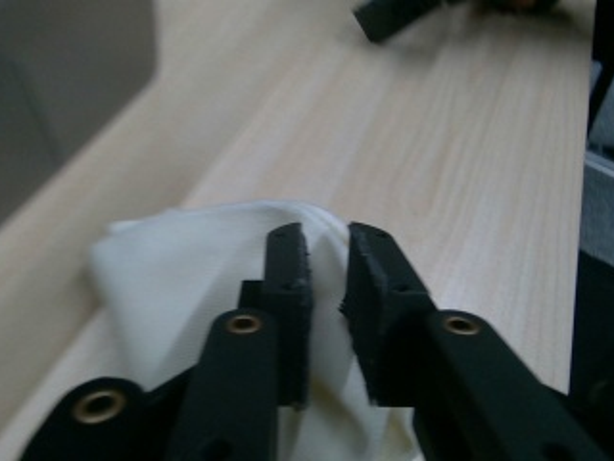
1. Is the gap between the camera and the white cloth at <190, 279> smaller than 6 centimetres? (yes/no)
No
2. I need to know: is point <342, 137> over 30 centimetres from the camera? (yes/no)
No
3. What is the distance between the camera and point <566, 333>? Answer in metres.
0.162 metres or so.
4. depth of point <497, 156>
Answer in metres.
About 0.206 metres.
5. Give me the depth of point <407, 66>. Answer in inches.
About 9.1 inches.
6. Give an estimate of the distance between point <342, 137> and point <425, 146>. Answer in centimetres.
I'd say 4.0 centimetres.
